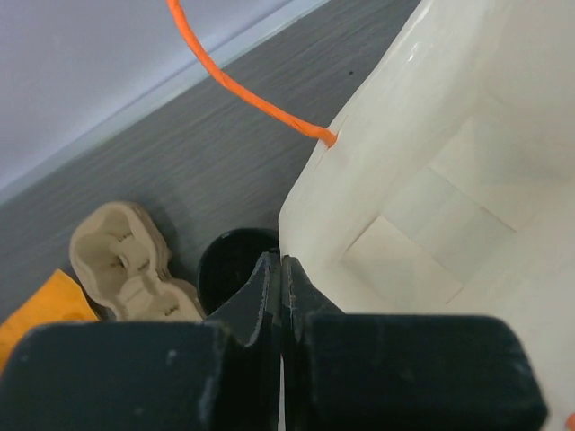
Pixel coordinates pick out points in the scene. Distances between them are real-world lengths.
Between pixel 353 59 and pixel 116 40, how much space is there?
0.862ft

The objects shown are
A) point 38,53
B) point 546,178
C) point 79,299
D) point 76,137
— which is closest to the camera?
point 546,178

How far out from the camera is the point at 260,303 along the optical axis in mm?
89

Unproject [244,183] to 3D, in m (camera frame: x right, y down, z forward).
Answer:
(-0.052, -0.041, 0.425)

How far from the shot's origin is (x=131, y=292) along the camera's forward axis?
1.263 ft

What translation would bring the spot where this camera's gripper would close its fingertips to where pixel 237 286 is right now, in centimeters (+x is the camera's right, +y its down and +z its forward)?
(-4.7, 5.1, 20.0)

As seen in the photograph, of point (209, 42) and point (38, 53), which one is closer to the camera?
point (38, 53)

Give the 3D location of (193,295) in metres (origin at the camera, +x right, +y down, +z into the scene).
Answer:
(-0.101, 0.084, 0.377)

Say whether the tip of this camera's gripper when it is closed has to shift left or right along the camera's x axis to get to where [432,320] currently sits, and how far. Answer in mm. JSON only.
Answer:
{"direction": "right", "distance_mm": 18}

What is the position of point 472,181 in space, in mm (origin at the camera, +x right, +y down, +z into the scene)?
(171, -33, 327)

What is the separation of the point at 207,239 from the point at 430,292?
0.26m

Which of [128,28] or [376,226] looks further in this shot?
[128,28]

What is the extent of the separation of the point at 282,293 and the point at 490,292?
289mm

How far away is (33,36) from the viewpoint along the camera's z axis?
0.34 meters

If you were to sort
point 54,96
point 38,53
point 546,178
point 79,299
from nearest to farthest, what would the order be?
point 546,178
point 38,53
point 54,96
point 79,299

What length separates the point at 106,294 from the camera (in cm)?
39.9

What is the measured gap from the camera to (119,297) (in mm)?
399

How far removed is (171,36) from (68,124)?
193 millimetres

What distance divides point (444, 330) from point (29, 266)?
627 mm

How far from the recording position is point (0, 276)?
530mm

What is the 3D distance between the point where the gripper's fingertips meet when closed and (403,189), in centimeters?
22.8

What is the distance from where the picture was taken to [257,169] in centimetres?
42.1

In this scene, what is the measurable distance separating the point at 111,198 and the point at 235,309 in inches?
17.77

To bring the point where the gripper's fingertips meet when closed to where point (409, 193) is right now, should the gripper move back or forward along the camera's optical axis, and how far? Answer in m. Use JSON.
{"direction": "forward", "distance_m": 0.193}

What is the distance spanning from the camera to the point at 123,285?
41.9 cm

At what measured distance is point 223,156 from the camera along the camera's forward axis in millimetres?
433
